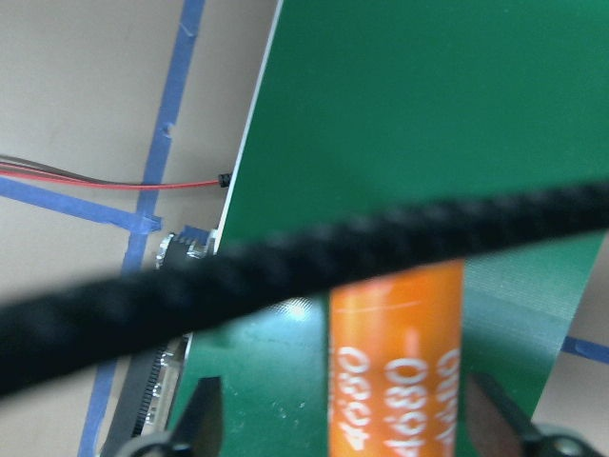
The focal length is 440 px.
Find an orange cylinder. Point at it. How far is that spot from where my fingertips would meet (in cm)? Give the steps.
Where the fingertips would meet: at (341, 388), depth ≈ 16.0 cm
Orange cylinder: at (396, 323), depth ≈ 12.4 cm
Forward = object depth - fingertip depth = 12.4 - 16.0 = -3.6 cm
Right of the fingertips ≈ 1.3 cm
Down from the fingertips ≈ -3.1 cm
Distance = √(forward² + right² + down²) = √((-3.6)² + 1.3² + (-3.1)²) = 4.9 cm
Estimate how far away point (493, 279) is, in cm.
18.1
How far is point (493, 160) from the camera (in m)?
0.17
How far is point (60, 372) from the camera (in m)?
0.11
